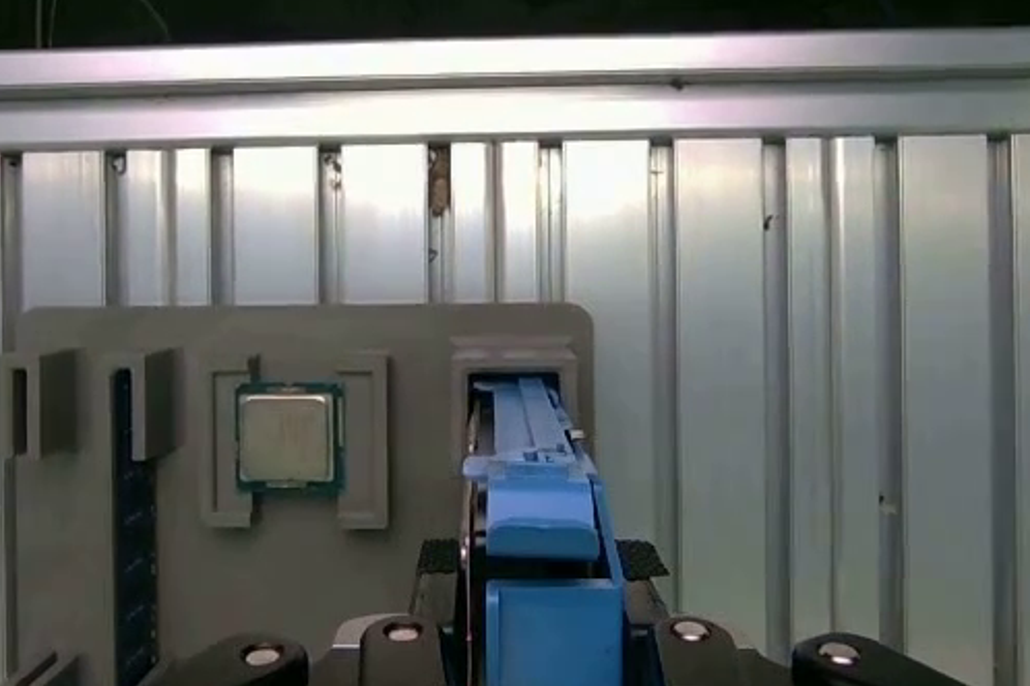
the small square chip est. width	35 mm
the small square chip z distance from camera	276 mm
